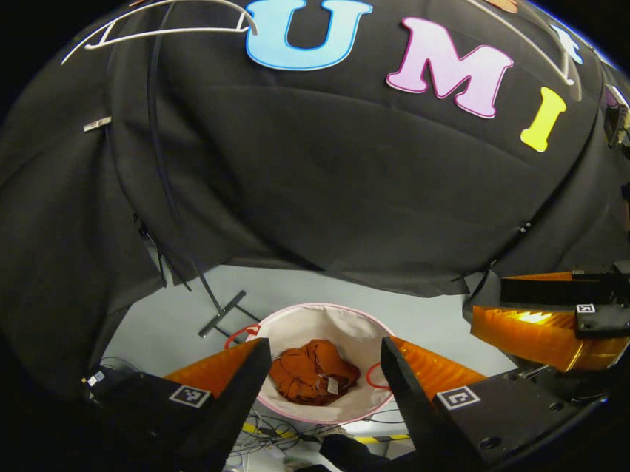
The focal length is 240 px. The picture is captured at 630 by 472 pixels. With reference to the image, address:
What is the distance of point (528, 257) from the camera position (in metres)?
0.674

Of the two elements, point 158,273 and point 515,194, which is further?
point 158,273

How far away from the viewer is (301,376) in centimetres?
55.1

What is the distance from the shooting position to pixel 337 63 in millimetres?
401

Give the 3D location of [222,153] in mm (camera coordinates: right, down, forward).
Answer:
(-274, -272, 618)

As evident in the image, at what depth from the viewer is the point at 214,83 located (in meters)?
0.449

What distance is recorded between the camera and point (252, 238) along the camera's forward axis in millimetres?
932

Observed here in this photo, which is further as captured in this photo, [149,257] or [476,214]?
[149,257]

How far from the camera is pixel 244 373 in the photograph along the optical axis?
10.9 centimetres

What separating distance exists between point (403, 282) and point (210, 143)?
984mm

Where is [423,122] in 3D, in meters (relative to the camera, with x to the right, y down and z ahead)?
(0.267, -0.322, 0.481)

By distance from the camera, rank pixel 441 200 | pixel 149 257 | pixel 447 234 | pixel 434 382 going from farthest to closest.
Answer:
1. pixel 149 257
2. pixel 447 234
3. pixel 441 200
4. pixel 434 382

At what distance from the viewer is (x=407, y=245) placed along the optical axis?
0.819 m

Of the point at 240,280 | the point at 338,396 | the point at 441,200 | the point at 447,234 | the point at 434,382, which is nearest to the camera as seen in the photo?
the point at 434,382

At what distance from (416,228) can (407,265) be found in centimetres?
23.2

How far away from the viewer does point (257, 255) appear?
106.9 cm

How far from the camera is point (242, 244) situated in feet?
3.162

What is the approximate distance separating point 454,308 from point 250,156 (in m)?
1.152

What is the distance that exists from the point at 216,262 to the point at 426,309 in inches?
40.56

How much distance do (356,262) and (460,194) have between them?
492 millimetres

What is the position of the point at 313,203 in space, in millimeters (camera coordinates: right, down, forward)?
(-5, -113, 725)

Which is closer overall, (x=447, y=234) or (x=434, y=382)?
(x=434, y=382)

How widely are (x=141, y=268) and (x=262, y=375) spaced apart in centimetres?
104.2
